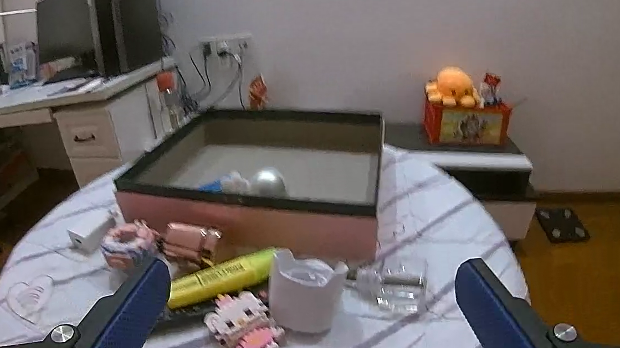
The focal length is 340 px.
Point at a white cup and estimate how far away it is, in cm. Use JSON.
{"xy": [302, 297], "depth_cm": 21.7}
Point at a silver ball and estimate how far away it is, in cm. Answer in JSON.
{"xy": [267, 182], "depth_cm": 33.9}
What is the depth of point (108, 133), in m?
1.047
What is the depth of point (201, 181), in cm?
43.0
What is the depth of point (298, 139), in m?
0.506
